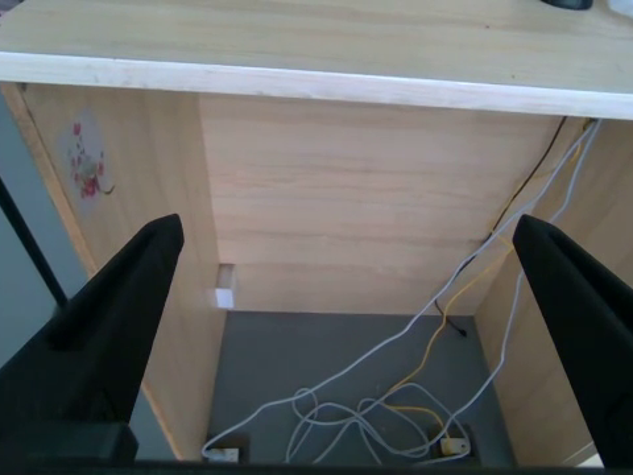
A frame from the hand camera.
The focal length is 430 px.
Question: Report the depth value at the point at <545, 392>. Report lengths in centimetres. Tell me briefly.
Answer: Maybe 97.0 centimetres.

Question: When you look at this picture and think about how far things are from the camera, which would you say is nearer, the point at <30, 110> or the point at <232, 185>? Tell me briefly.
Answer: The point at <30, 110> is closer.

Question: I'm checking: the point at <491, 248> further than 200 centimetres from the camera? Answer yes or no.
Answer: no

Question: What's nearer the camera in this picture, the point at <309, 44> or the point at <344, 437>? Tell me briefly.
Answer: The point at <309, 44> is in front.

